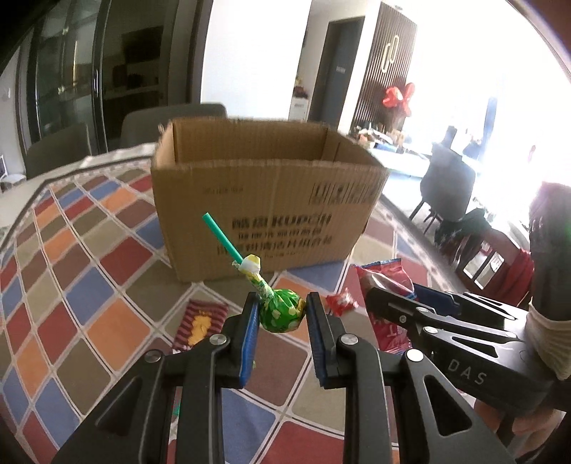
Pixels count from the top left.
Operator: How far away from the viewer does point (151,108) sit? Reply in plain English.
Robot: Roughly 517mm.
Operator: Give me the range from the camera to point (404,368). Reply in plain English.
Robot: Somewhere near 58mm.
Operator: Tell me the distance between point (311,178) and point (404,368). Reply in plain English.
Robot: They're about 157mm apart.
Operator: Tell me how far into the scene point (177,79) sits, measured from the camera. Reply in plain English.
Robot: About 1016mm.
Operator: whats closer to the camera point (300,391) or point (218,296)
Reply in plain English.
Robot: Should be point (300,391).
Operator: Depth comparison between point (311,178) and point (234,139): which is farther? Reply in plain English.
Robot: Point (234,139), I'd say.
Operator: dist point (177,79) to point (234,139)? Reply in plain English.
Robot: It comes to 1343mm.
Operator: If you stretched a string from point (151,108) straight to point (300,391), how long would it be? Reply in plain English.
Robot: approx 801mm
